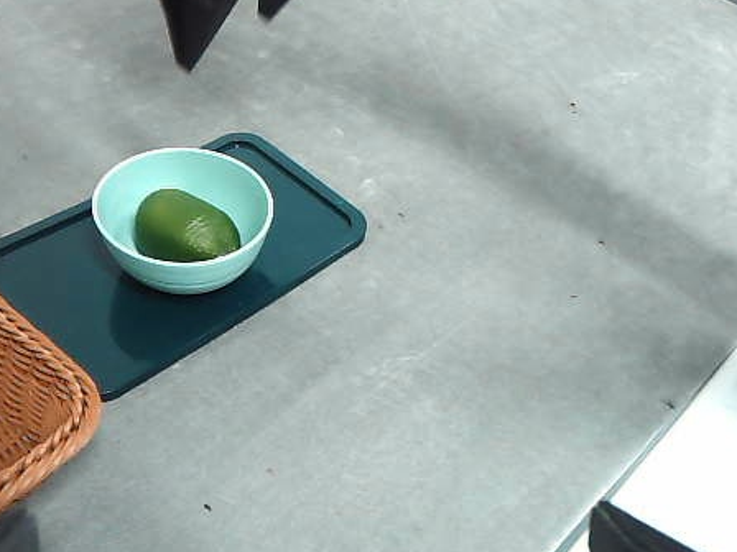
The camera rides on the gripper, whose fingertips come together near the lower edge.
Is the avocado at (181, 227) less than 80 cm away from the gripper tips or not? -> yep
